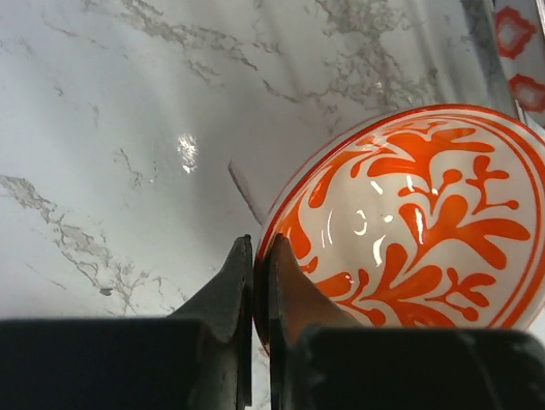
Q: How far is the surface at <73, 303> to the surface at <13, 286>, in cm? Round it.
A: Best guess: 3 cm.
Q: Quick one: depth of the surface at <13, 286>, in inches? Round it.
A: Maybe 8 in.
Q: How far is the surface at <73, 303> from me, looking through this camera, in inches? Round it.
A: About 8 in.
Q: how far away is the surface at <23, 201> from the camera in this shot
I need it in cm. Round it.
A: Looks like 18 cm.
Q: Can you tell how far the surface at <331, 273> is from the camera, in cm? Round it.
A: The camera is 18 cm from the surface at <331, 273>.
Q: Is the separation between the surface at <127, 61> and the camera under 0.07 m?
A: no
